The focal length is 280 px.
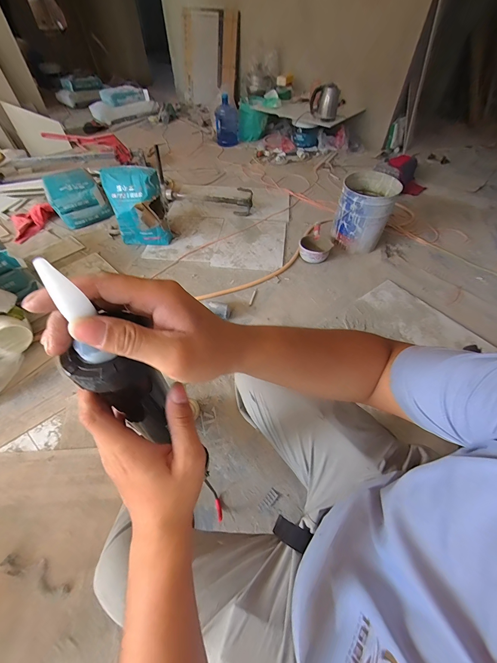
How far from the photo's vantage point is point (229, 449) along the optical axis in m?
0.921

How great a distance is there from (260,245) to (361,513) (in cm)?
140.9

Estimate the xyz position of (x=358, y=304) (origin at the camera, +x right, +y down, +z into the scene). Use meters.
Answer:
(0.516, -0.126, 1.296)

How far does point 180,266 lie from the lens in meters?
1.462

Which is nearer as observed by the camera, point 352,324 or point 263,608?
point 263,608

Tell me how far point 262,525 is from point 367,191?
160.4 centimetres

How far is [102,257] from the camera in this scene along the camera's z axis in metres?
1.530

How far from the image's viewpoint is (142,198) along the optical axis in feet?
4.477

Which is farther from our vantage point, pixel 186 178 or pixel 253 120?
pixel 253 120

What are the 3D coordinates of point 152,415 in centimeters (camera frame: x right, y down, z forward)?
(-9.7, 8.5, 28.0)

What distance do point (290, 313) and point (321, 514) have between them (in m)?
0.932

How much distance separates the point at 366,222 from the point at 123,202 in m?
1.222

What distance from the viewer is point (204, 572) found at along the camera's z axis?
17.48 inches

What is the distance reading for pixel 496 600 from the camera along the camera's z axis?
16.1 centimetres

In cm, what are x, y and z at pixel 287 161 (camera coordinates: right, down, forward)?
(29.4, -128.6, 208.6)

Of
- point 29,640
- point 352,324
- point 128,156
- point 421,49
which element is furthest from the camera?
point 128,156

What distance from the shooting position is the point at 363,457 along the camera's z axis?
462 millimetres

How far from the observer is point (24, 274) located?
1229 mm

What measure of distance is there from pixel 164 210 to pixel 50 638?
5.307 ft

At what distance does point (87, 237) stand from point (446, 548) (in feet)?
6.300

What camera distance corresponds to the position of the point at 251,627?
0.386 meters

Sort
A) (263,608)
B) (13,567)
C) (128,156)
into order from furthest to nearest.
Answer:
(128,156) → (13,567) → (263,608)

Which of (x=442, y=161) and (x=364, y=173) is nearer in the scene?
(x=364, y=173)
